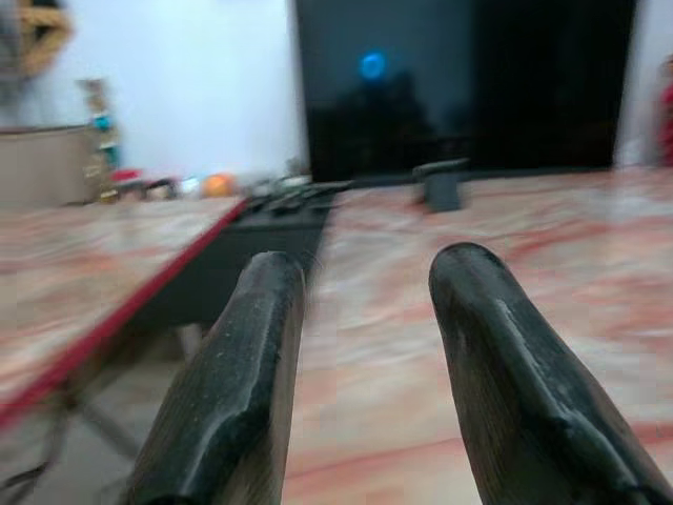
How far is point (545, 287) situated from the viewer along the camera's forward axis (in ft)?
1.400

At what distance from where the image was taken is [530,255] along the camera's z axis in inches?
19.95

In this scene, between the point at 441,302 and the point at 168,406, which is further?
the point at 441,302

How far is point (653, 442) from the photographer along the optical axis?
242 mm

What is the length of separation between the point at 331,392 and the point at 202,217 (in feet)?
2.087

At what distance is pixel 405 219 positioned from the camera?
27.63 inches

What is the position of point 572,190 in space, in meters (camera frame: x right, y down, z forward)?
(0.432, -0.112, 0.803)

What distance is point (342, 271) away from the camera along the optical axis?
0.515 metres

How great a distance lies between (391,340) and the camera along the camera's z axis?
1.195 feet

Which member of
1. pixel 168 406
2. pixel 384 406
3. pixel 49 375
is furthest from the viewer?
pixel 49 375

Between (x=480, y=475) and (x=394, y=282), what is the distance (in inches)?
15.71

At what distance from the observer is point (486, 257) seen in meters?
0.097

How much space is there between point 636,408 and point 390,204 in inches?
22.54

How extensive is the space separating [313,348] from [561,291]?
0.246m

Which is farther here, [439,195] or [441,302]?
[439,195]

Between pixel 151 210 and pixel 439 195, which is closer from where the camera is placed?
pixel 439 195

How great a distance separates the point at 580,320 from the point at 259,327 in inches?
14.62

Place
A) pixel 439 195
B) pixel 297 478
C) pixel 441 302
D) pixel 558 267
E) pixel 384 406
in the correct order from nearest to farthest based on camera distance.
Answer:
1. pixel 441 302
2. pixel 297 478
3. pixel 384 406
4. pixel 558 267
5. pixel 439 195

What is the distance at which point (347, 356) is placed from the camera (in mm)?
348

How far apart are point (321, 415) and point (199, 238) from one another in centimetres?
54.3

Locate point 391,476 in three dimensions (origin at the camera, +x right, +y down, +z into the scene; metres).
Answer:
(0.027, 0.124, 0.235)

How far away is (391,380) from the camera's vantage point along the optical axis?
1.034 feet

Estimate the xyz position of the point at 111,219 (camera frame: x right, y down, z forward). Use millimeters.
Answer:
(-482, -66, 898)
